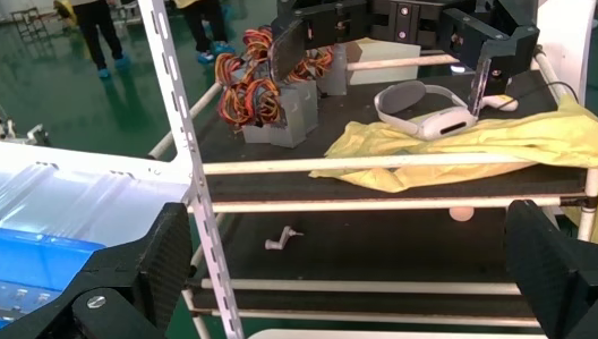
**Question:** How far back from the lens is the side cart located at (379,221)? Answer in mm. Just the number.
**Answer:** 1588

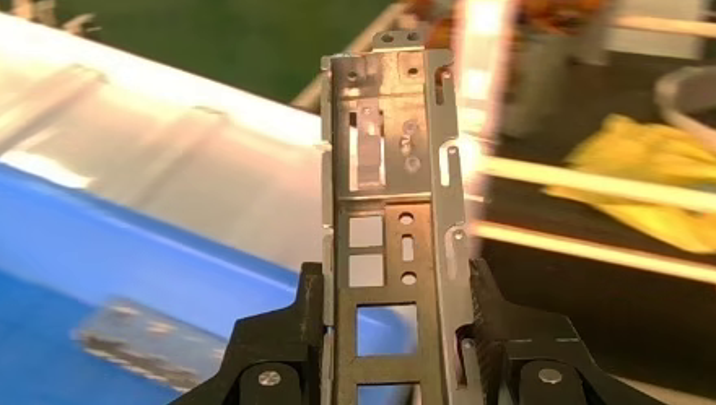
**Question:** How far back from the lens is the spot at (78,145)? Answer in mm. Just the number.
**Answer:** 581

